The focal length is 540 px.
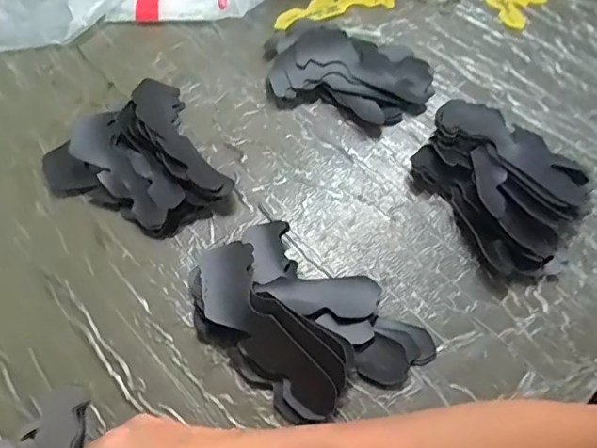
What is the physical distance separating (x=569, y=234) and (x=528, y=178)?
59 millimetres

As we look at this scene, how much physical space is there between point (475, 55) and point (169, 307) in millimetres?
417

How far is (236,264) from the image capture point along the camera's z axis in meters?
0.43

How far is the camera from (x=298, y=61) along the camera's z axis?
555 mm

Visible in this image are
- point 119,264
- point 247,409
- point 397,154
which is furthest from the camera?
point 397,154

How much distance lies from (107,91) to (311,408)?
1.275 ft

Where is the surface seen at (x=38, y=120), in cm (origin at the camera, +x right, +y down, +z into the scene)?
(-26.8, -10.7, 55.3)

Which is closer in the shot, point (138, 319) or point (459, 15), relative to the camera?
point (138, 319)

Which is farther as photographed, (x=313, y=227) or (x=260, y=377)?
(x=313, y=227)

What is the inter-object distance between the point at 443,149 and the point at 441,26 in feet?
0.63

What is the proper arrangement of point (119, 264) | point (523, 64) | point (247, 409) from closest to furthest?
point (247, 409) < point (119, 264) < point (523, 64)

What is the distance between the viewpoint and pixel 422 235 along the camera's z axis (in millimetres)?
479

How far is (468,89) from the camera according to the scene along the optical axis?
22.14 inches

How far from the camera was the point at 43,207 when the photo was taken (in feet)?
1.63

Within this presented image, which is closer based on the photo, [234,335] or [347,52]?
[234,335]

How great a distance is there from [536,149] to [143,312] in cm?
38.0

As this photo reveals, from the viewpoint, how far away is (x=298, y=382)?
401 millimetres

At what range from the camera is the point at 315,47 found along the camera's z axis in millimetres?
557

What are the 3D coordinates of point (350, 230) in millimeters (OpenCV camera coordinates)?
(47, 6, 484)

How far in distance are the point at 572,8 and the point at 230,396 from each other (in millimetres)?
557

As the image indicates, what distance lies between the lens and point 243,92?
57.1 cm

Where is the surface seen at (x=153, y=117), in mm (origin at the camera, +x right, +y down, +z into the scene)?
(-141, -105, 526)

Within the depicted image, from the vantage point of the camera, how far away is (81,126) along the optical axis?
0.51 metres
